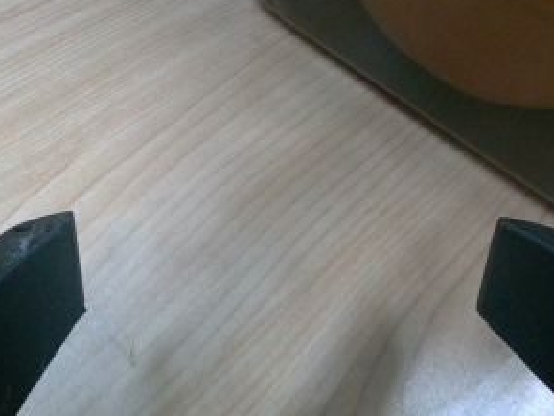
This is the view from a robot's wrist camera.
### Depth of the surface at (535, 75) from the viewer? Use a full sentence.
The distance between the camera and the surface at (535, 75) comes out to 13.0 cm.

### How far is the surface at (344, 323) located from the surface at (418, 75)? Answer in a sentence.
The Euclidean distance from the surface at (344, 323) to the surface at (418, 75) measures 9.2 cm.

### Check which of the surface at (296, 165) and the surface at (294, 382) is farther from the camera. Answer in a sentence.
Of the pair the surface at (296, 165) and the surface at (294, 382), the one farther out is the surface at (296, 165).

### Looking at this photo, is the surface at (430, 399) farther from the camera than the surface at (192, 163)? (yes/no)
No.

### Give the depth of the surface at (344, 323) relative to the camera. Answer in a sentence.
From where the picture was taken, the surface at (344, 323) is about 12.5 cm away.

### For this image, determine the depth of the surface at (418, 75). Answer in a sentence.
The surface at (418, 75) appears at a camera distance of 15.5 cm.

